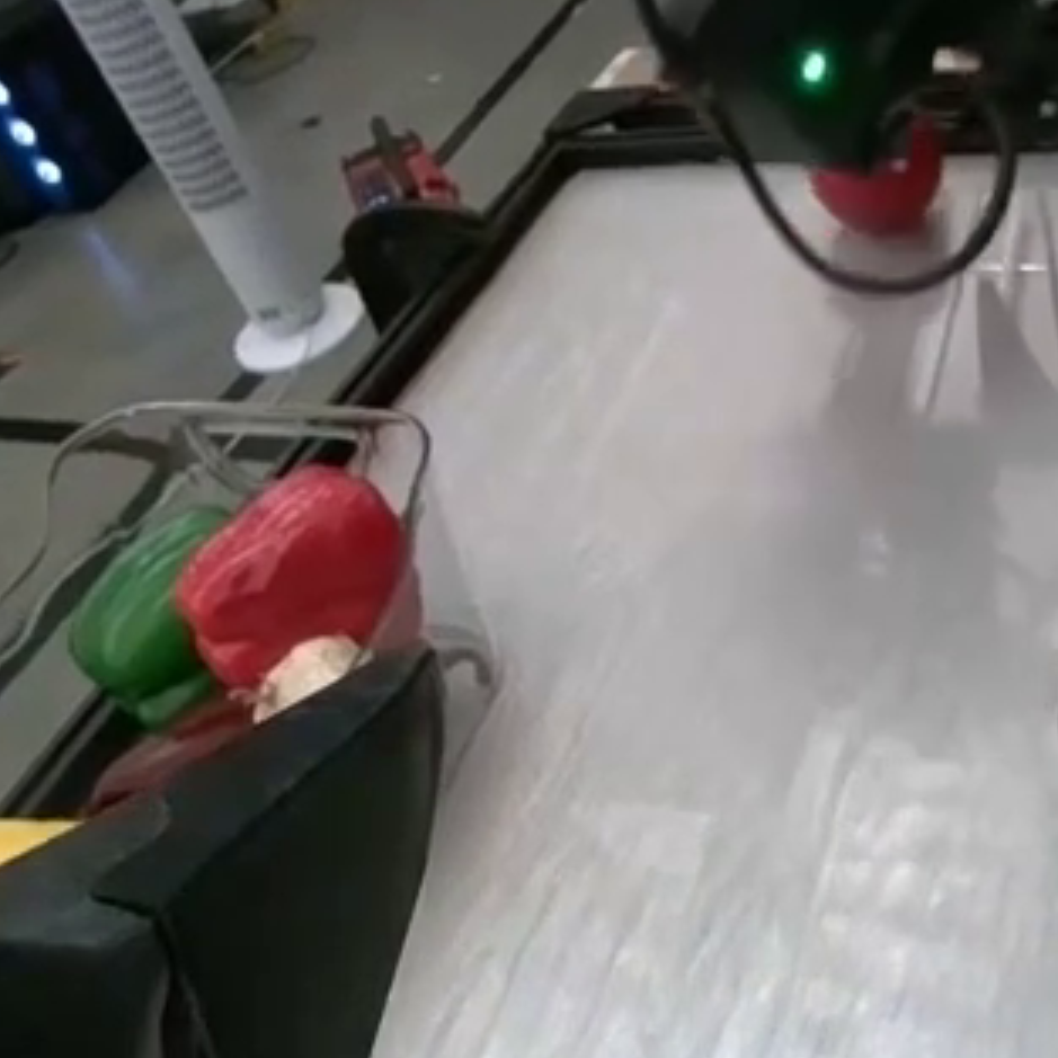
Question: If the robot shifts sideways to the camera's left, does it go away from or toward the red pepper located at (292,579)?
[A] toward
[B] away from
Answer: A

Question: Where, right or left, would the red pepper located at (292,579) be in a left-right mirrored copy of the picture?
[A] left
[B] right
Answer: B

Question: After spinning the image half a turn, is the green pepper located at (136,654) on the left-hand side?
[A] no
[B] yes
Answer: A

